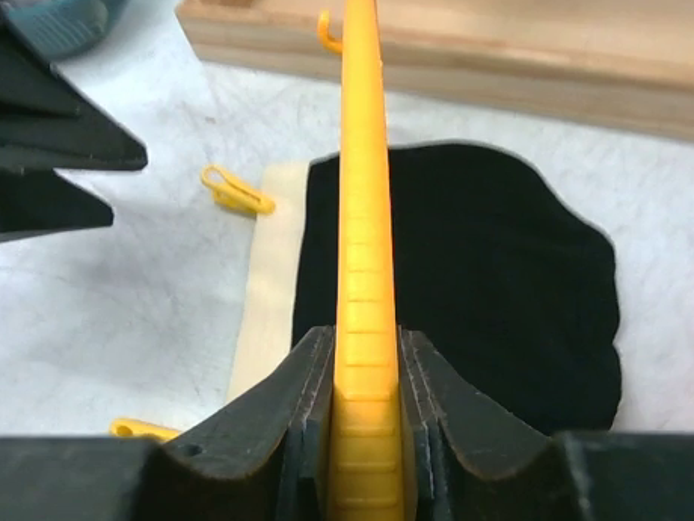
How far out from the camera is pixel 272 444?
0.073 metres

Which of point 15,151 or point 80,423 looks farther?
point 80,423

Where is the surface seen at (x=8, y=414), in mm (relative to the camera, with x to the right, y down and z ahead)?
(-220, 100, 391)

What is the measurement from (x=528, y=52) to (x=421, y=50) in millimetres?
75

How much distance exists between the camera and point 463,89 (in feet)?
1.444

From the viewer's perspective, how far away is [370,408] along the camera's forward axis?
0.101 meters

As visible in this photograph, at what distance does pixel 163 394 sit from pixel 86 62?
36.4cm

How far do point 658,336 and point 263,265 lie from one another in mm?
251

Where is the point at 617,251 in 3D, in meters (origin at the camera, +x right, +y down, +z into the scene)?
(0.169, -0.006, 0.363)

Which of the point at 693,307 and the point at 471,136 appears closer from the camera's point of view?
the point at 693,307

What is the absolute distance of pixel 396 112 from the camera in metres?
0.462

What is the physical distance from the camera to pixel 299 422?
86mm

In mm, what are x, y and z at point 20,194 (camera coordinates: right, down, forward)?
(-187, -38, 346)

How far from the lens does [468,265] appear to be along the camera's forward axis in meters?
0.366

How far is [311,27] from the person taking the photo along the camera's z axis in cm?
45.5

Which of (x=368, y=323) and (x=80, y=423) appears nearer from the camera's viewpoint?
(x=368, y=323)

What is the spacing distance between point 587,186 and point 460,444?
0.357m

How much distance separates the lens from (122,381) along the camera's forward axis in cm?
38.7

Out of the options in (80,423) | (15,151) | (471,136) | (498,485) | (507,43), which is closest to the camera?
(498,485)

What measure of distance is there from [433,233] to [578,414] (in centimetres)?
14.4

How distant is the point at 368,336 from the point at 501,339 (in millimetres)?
243

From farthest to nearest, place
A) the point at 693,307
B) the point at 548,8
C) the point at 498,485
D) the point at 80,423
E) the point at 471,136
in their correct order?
the point at 548,8
the point at 471,136
the point at 80,423
the point at 693,307
the point at 498,485

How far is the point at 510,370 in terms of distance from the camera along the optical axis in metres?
0.320
